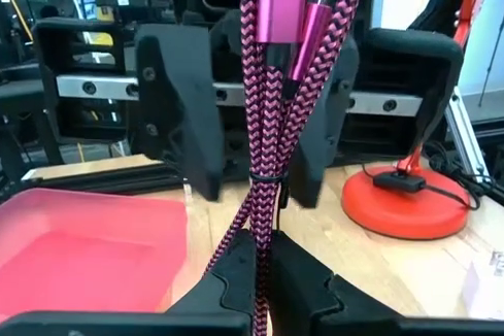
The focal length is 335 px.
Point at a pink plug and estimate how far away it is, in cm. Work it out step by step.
Position in the image: (283, 36)
Edge pixels: (256, 22), (303, 22)
Size in the image = 303 - 256 = 47 px
Real size: about 1.1 cm
Depth = focal length * real size / size in the image = 335 * 1.1 / 47 = 7.8 cm
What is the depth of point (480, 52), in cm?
265.3
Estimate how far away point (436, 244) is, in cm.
37.5
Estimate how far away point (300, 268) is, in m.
0.076
